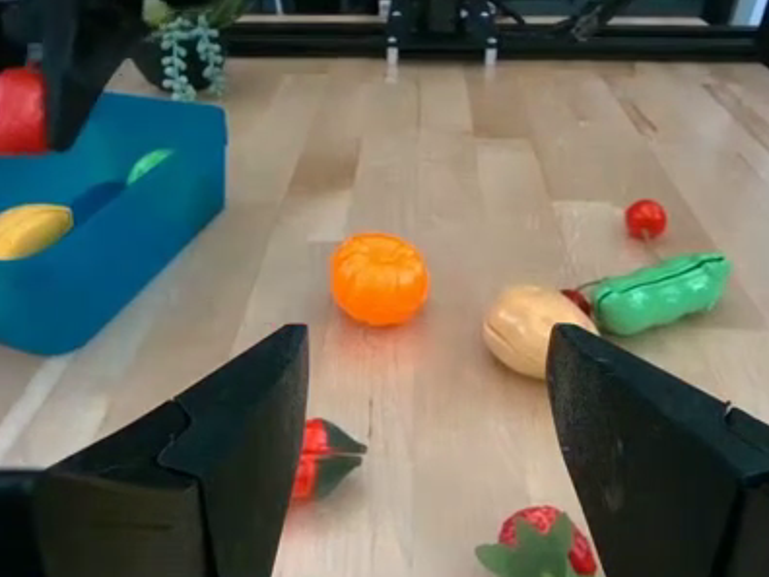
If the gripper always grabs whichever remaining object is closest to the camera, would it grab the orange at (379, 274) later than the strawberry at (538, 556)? Yes.
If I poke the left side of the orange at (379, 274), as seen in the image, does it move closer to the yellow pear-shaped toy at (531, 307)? Yes.
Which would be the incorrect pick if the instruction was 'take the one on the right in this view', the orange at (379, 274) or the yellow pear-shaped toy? The orange.
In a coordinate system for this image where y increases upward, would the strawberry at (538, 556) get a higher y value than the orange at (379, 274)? No.
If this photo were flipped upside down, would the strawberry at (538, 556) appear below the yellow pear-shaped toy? No.
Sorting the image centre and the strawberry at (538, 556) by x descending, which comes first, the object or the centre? The object.
